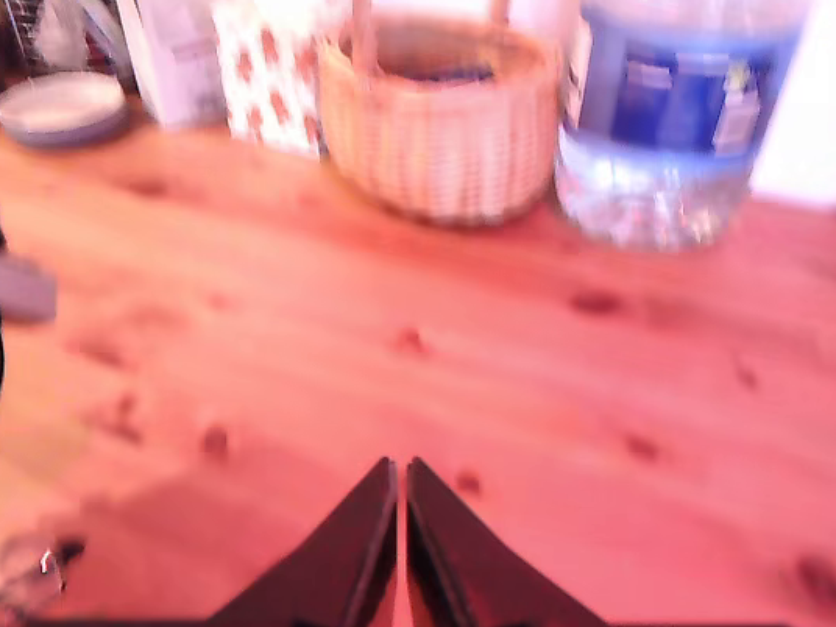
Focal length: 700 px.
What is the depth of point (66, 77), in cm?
78.8
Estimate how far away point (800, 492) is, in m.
0.39
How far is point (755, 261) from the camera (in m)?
0.55
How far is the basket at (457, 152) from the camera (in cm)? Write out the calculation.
True span ≈ 19.2 cm
Opposite edges: (320, 89), (557, 89)
Apparent span = 557 − 320 = 237 px
Depth = focal length × true span / apparent span = 700 × 19.2 / 237 = 56.7 cm
